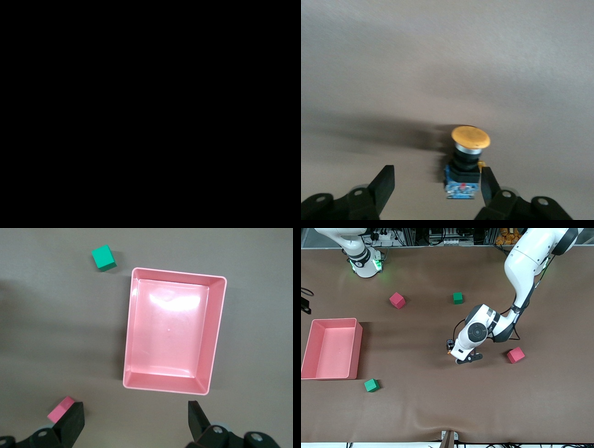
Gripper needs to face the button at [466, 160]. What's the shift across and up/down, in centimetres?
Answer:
2.7 cm right and 1.5 cm up.
